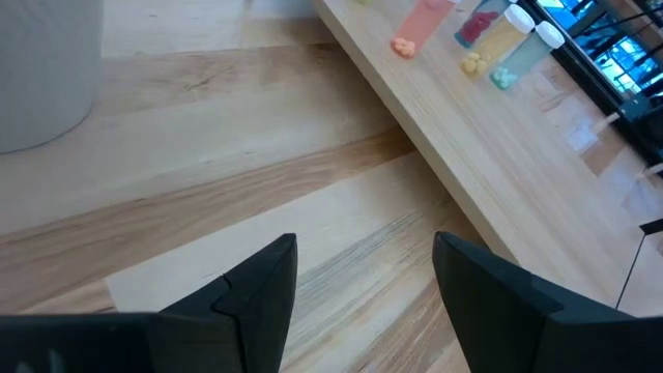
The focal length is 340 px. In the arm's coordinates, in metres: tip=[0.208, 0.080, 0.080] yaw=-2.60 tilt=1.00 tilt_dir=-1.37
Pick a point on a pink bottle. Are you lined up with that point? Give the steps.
Pink bottle: pixel (418, 25)
Going straight down, the gripper lands at: (271, 309)
Offset right in the image ≈ 0.072 m
Offset up in the image ≈ 0.209 m
Image right, in the arm's axes = (cos(yaw), sin(yaw)) = (cos(-2.60), sin(-2.60)) = (-0.857, -0.516)
Image up, in the arm's axes = (-sin(yaw), cos(yaw)) = (0.516, -0.857)
Move = offset right * image right + offset up * image up = 0.072 * (-0.857, -0.516) + 0.209 * (0.516, -0.857) = (0.046, -0.216) m
New position = tip + move = (0.208, 0.080) + (0.046, -0.216) = (0.254, -0.136) m
Length of the move = sqrt(0.046^2 + (-0.216)^2) = 0.221 m
Lined up (within 0.02 m)? 0.221 >= 0.02, so no
